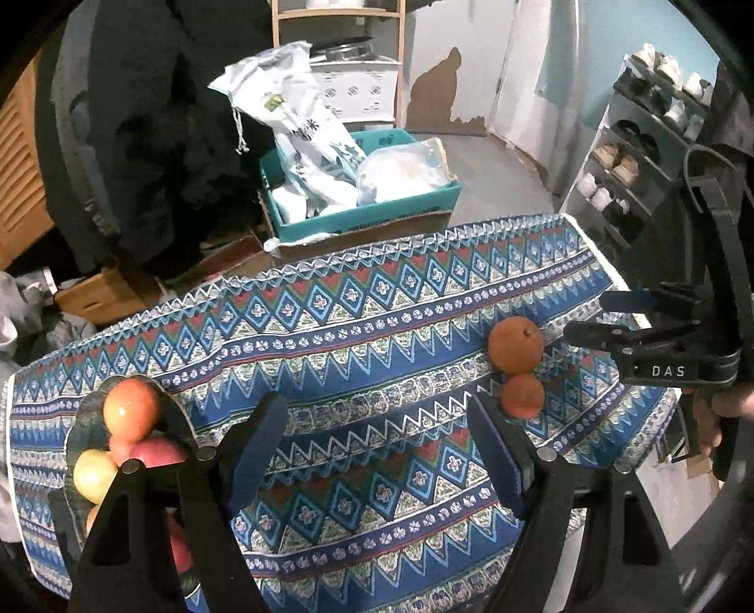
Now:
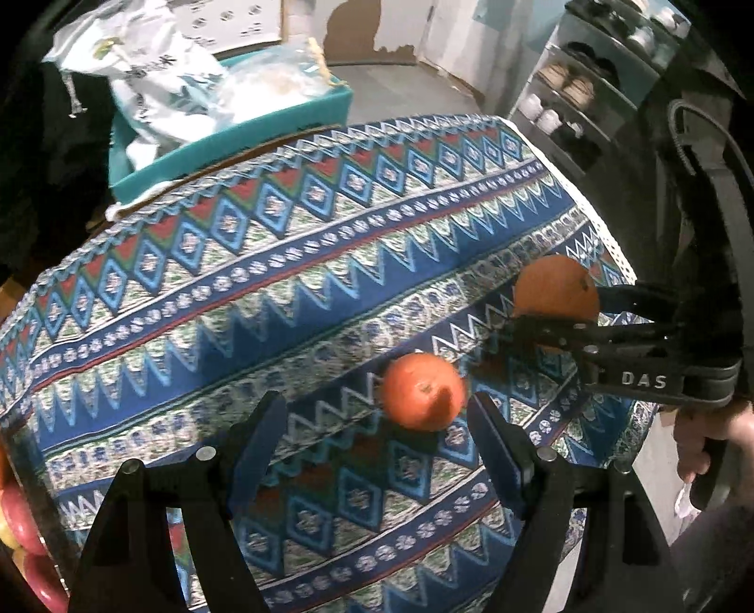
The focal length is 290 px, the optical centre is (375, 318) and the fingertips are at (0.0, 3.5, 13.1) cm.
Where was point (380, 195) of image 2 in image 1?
[474, 280]
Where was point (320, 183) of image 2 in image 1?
[439, 267]
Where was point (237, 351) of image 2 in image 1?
[372, 372]
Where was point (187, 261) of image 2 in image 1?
[351, 308]
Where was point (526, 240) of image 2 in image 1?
[578, 309]
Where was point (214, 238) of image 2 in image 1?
[371, 296]
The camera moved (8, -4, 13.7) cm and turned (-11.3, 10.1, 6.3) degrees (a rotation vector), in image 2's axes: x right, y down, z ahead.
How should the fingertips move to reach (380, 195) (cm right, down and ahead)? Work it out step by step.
Same point in image 1: (474, 280)
Lens distortion: too large to triangulate
Depth by eye ≈ 22.8 cm
Right of the camera ≈ 0.5 cm
Down from the camera ≈ -10.3 cm
From the fingertips = (right, down, depth) − fingertips = (0.5, -10.3, 22.8) − (0.0, 3.5, 13.1) = (0.5, -13.8, 9.7) cm
Between the fingers? no
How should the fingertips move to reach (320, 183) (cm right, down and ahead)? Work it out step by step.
Same point in image 1: (439, 267)
Lens distortion: too large to triangulate
Depth by eye ≈ 21.4 cm
Right of the camera ≈ -4.4 cm
Down from the camera ≈ -10.9 cm
From the fingertips = (right, down, depth) − fingertips = (-4.4, -10.9, 21.4) − (0.0, 3.5, 13.1) = (-4.4, -14.4, 8.3) cm
Between the fingers? no
